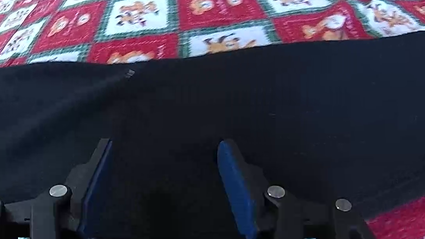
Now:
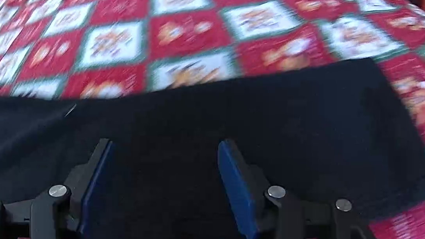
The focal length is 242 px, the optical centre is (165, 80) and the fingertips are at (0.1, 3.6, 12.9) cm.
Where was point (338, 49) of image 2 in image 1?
[374, 28]
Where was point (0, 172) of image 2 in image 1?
[9, 153]
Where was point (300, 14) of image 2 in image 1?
out of view
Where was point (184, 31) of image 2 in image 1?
[215, 5]
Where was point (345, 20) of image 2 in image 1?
[375, 3]
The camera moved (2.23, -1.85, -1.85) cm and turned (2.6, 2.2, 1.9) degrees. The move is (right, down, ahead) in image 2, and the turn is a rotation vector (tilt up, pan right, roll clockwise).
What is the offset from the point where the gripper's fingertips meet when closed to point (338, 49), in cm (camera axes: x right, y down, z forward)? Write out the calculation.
Match in image 1: (374, 28)
Lens distortion: too large to triangulate
Estimated depth ~ 19.1 cm
Right of the camera ~ 17.0 cm
Down from the camera ~ -3.1 cm
From the fingertips = (right, down, depth) - fingertips = (17.0, -3.1, 19.1) - (0.1, 3.6, 12.9) = (16.9, -6.7, 6.2) cm
Is that point where the fingertips would close? no
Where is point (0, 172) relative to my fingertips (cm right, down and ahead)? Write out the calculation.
Match in image 1: (9, 153)
Lens distortion: too large to triangulate
Estimated depth ~ 16.6 cm
Right of the camera ~ -14.6 cm
Down from the camera ~ 8.1 cm
From the fingertips = (right, down, depth) - fingertips = (-14.6, 8.1, 16.6) - (0.1, 3.6, 12.9) = (-14.7, 4.5, 3.7) cm
Is that point where the fingertips would close? no
